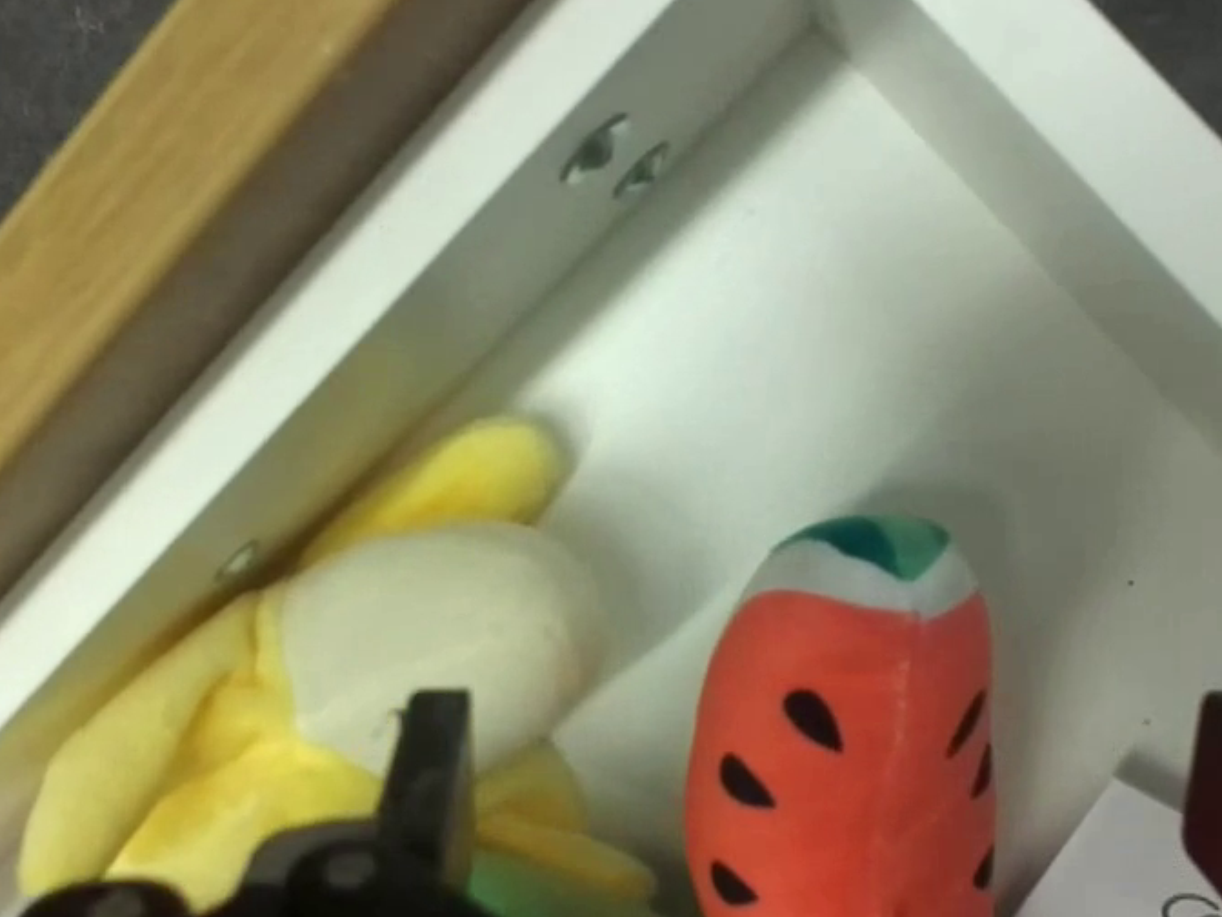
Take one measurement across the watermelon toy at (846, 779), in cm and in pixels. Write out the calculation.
Physical size ~ 5.1 cm
Endpoints: (686, 783), (994, 776)
Size in pixels = sqrt((994 - 686)**2 + (783 - 776)**2) = 308 px
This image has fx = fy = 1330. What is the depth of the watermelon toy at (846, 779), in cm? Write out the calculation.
Depth = focal length * physical size / size in pixels = 1330 * 5.1 / 308 = 22.0 cm
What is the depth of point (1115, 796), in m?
0.25
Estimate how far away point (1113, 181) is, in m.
0.14
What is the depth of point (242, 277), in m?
0.16
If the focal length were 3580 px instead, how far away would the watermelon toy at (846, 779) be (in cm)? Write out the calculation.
Depth = focal length * physical size / size in pixels = 3580 * 5.1 / 308 = 59.3 cm
